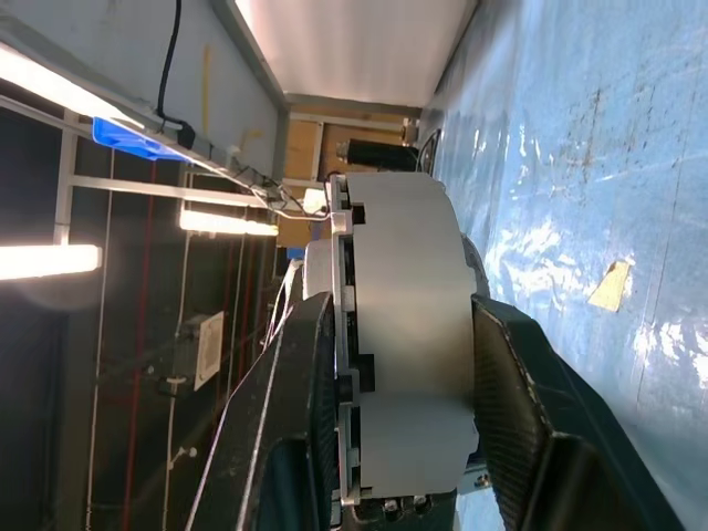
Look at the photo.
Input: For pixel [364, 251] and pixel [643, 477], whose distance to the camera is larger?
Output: Pixel [364, 251].
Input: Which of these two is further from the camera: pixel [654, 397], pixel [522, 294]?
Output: Pixel [522, 294].
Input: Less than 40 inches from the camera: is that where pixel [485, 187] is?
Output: Yes.
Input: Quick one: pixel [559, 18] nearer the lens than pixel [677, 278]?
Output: No.
